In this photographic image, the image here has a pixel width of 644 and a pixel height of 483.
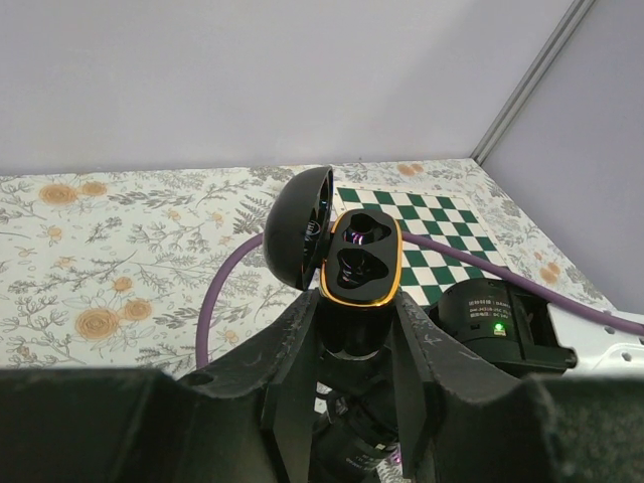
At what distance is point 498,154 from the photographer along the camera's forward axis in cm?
101.7

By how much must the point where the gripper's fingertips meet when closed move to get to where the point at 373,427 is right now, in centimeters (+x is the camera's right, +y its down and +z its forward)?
(2.6, 11.2, 15.4)

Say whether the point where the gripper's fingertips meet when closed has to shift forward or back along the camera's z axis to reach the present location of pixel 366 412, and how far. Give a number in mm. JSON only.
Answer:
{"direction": "forward", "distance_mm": 156}

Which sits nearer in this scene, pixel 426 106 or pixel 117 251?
pixel 117 251

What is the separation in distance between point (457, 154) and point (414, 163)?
156 millimetres

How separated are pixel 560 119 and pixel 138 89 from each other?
80.6 centimetres

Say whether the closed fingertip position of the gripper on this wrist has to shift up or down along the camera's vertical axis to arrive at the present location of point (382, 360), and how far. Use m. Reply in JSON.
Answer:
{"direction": "down", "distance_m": 0.058}

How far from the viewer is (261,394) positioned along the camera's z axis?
6.3cm

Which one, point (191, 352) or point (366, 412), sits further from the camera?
point (191, 352)

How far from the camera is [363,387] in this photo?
0.29m

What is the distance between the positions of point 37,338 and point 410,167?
71.0cm

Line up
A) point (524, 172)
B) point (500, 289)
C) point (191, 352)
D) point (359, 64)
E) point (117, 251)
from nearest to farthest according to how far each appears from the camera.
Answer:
point (500, 289) < point (191, 352) < point (117, 251) < point (359, 64) < point (524, 172)

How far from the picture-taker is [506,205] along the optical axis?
946 millimetres

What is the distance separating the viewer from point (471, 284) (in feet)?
0.93

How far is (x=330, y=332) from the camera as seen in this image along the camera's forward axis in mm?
124

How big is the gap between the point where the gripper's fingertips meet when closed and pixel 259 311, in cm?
41.3

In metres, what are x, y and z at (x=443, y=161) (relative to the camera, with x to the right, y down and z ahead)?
(0.283, -0.186, 0.985)

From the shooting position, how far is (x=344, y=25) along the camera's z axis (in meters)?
0.63

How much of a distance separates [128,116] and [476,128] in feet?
2.39

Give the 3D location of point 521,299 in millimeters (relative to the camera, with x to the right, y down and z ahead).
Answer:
(131, 38, 272)

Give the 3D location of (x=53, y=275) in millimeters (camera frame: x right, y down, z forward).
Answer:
(-292, 37, 497)

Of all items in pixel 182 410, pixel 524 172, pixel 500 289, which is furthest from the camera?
pixel 524 172

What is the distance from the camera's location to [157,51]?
544 millimetres

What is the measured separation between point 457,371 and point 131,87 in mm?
593

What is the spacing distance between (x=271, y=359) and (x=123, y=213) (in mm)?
561

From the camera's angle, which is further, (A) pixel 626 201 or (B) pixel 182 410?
(A) pixel 626 201

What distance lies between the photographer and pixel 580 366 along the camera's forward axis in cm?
23.8
